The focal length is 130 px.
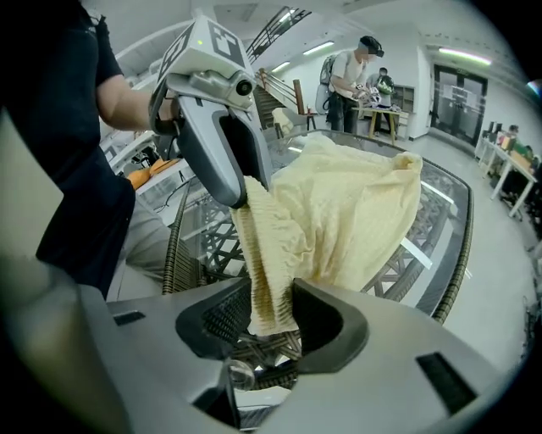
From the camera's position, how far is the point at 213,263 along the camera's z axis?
0.550 ft

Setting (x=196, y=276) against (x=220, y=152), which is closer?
(x=220, y=152)

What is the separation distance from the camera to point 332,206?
0.485 feet

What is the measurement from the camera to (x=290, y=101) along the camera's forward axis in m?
3.246

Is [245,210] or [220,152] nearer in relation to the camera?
[220,152]

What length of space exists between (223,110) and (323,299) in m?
0.171

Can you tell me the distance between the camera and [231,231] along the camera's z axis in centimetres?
20.3

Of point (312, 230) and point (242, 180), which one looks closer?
point (242, 180)

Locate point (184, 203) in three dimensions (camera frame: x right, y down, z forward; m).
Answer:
(-0.233, -0.037, 0.300)

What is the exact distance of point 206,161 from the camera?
77 millimetres

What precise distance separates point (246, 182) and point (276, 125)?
5.422 feet

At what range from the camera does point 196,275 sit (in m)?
0.159

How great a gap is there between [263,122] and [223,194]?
4.227 metres

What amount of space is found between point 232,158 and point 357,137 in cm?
52.0

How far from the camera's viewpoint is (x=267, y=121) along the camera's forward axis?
333.5 centimetres

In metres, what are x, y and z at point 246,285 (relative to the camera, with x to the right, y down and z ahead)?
(-0.020, 0.053, 0.092)

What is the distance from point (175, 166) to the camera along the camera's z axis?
3.255ft
